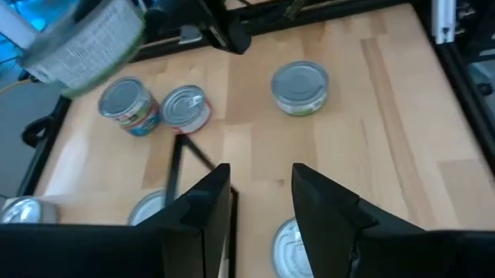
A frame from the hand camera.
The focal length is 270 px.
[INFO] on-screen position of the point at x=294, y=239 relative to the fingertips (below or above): below
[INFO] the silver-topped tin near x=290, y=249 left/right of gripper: right
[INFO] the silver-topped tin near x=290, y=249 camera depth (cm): 30
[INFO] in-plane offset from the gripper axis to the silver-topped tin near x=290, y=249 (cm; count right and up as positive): 5, -17
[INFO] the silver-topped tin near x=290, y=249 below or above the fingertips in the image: below
